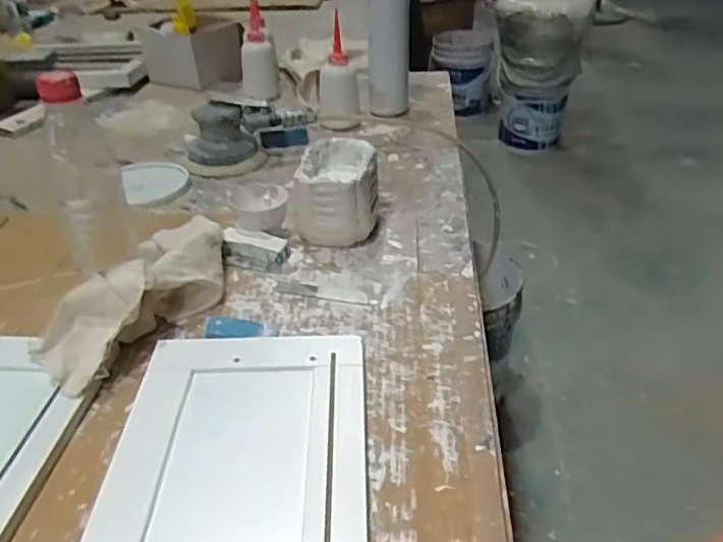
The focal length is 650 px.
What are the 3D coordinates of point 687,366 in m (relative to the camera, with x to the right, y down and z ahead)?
(0.821, 0.240, 1.625)

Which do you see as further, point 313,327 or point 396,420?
point 313,327

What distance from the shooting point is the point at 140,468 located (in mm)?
447

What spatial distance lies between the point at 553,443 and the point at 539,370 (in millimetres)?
214

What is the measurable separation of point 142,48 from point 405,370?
3.474 feet

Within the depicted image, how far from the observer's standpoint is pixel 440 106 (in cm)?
108.4

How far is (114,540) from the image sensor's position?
1.335 feet

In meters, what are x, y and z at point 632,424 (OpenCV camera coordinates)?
(0.643, 0.363, 1.531)

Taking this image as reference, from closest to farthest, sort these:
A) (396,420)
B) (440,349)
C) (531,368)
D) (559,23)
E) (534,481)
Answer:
(396,420) < (440,349) < (534,481) < (531,368) < (559,23)

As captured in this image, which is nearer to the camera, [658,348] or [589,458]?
[589,458]

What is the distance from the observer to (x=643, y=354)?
168.0 cm

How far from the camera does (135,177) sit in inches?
34.89

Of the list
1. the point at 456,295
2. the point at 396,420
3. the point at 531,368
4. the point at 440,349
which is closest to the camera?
the point at 396,420

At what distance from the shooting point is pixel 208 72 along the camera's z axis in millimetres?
1203

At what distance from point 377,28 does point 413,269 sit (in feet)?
1.724

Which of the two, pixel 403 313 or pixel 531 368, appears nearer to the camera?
pixel 403 313

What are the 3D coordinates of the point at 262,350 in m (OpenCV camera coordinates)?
(-0.084, 0.067, 0.544)

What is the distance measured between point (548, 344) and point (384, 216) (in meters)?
1.060

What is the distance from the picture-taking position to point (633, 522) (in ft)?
4.330

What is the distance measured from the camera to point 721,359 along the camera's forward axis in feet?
5.361

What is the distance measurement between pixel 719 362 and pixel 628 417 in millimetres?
299

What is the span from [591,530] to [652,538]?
4.89 inches

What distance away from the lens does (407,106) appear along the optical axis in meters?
1.075
